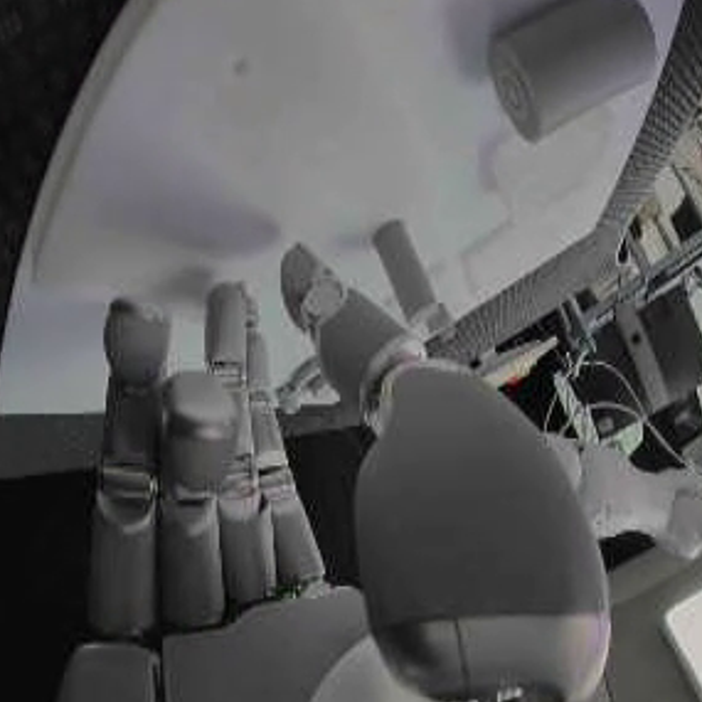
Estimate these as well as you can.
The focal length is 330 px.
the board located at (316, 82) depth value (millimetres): 80
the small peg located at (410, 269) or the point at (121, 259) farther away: small peg located at (410, 269)
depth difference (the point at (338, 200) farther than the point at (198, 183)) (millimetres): 36
